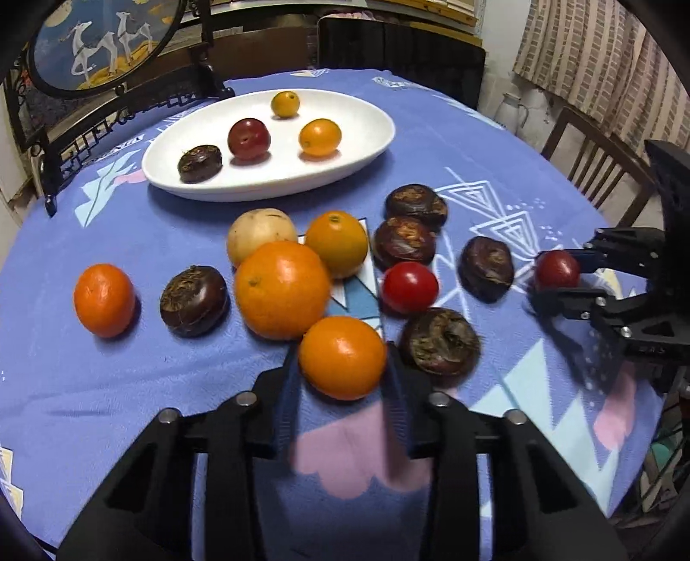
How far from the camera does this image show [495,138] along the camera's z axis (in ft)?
1.01

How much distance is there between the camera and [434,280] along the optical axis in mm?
133

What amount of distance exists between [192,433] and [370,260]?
135mm

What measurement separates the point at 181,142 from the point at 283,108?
12.8 cm

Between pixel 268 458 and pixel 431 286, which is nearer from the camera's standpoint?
pixel 268 458

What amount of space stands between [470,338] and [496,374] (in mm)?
36

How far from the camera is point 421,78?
1117 millimetres

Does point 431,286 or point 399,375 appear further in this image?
point 431,286

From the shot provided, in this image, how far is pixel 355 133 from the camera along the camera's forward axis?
25.2 cm

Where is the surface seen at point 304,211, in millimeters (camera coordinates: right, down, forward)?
(-27, -52, 186)

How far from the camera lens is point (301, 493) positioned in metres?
0.09

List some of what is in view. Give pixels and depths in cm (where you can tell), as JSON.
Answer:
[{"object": "pale round fruit", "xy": [259, 233], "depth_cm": 13.3}, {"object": "wooden chair", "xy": [599, 164]}, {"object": "red tomato", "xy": [410, 281], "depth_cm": 12.8}, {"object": "white oval plate", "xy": [367, 129], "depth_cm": 24.8}, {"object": "small orange", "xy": [342, 357], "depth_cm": 9.7}, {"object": "lone orange", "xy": [103, 299]}]

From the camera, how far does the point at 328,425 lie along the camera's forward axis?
0.11 metres

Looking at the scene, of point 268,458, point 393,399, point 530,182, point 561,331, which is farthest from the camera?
point 530,182

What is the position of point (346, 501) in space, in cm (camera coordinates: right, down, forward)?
(0.2, 9.4, 8.5)

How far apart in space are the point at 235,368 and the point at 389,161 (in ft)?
0.73

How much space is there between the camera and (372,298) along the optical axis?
148 mm

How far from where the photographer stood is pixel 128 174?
22.3 centimetres
